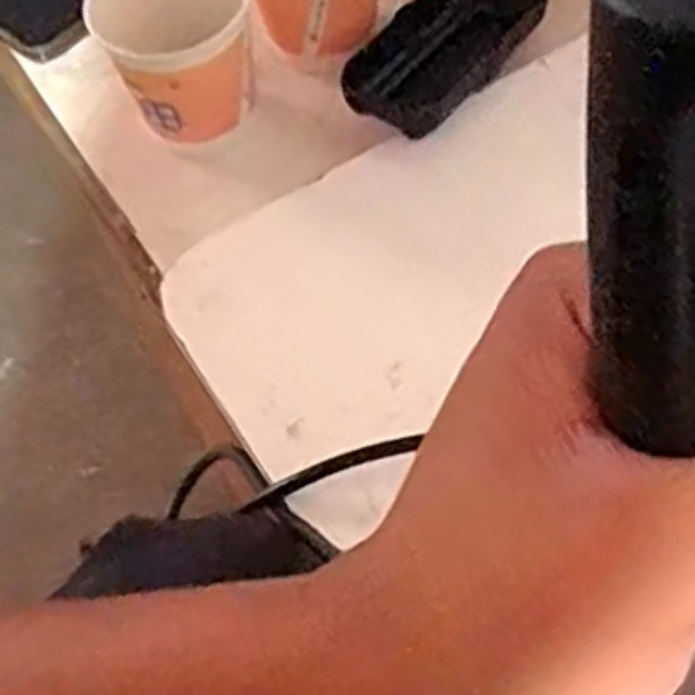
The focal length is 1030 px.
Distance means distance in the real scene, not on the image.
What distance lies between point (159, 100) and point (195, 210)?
55 mm

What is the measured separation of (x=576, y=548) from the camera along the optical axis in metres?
0.15

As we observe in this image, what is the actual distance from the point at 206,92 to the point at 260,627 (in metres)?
0.30

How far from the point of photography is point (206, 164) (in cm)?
48.7

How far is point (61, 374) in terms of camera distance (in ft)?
3.99

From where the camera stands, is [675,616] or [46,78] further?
[46,78]

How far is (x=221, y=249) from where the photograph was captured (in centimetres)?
44.5

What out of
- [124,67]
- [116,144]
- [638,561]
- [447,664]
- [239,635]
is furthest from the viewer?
[116,144]

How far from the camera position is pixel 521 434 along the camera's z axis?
169 mm

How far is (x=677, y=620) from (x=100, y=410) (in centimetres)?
110.0

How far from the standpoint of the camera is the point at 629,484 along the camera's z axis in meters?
0.15

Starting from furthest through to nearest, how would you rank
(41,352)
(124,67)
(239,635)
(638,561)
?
(41,352), (124,67), (239,635), (638,561)

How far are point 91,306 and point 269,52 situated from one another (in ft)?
2.70

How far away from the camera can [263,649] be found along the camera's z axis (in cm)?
20.2

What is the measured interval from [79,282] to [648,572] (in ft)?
3.90

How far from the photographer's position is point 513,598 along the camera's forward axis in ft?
0.53

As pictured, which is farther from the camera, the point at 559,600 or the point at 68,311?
the point at 68,311

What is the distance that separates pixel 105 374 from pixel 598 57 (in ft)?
3.64

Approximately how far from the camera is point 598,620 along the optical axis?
152mm

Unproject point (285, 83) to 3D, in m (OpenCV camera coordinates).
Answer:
(-0.029, -0.125, 0.493)

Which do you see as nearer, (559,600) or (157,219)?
(559,600)

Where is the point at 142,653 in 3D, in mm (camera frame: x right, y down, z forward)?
(-44, 66, 223)

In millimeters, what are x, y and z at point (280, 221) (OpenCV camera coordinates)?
(-29, -55, 453)
